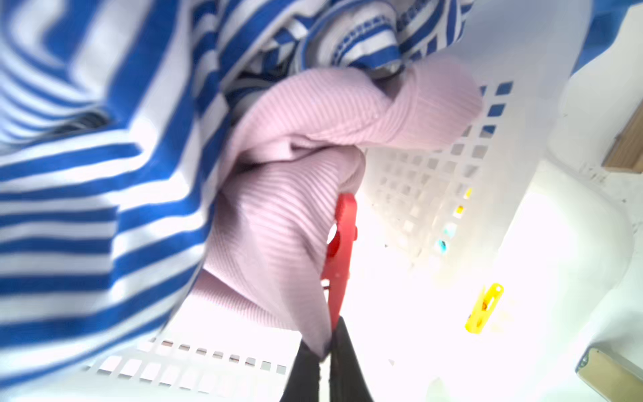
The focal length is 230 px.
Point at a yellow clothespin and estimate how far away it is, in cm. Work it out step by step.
Position in the image: (487, 300)
Edge pixels: (470, 332), (497, 283)
Size in pixels = √((497 − 470)² + (332 − 283)²) = 56 px
Actual size ≈ 5.6 cm
Depth = focal length × actual size ÷ size in pixels = 230 × 5.6 ÷ 56 = 23.0 cm
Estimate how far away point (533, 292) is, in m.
0.25
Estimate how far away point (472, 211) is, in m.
0.11
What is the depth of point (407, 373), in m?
0.13
